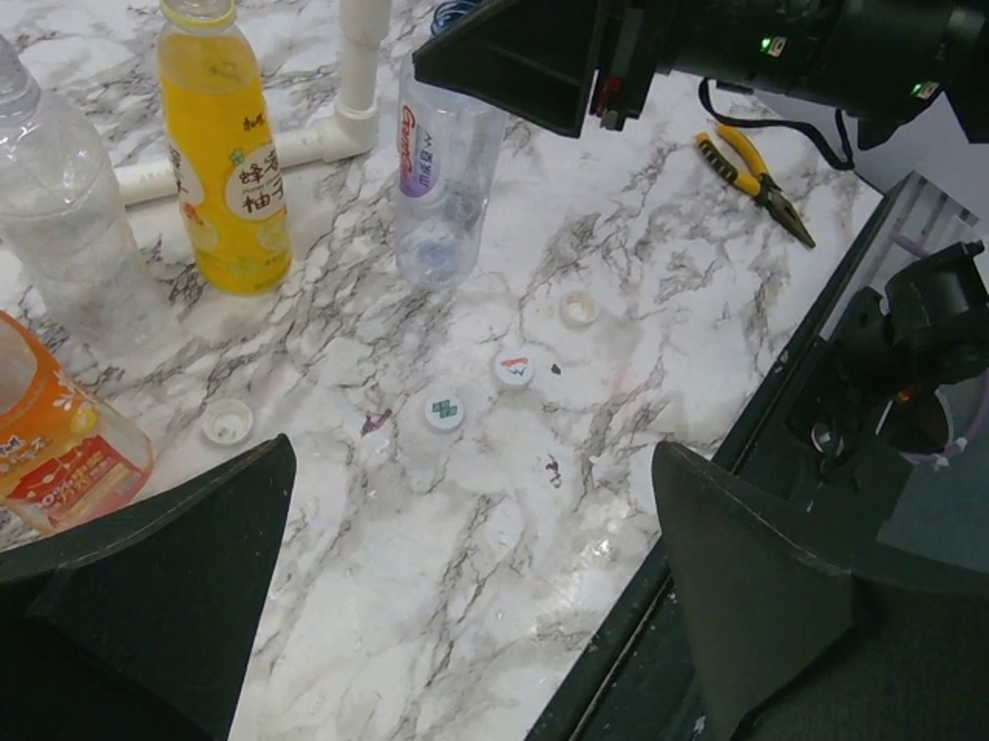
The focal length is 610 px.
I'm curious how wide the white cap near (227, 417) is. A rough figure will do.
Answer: 3 cm
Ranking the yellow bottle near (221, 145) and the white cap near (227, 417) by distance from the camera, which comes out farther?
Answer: the white cap
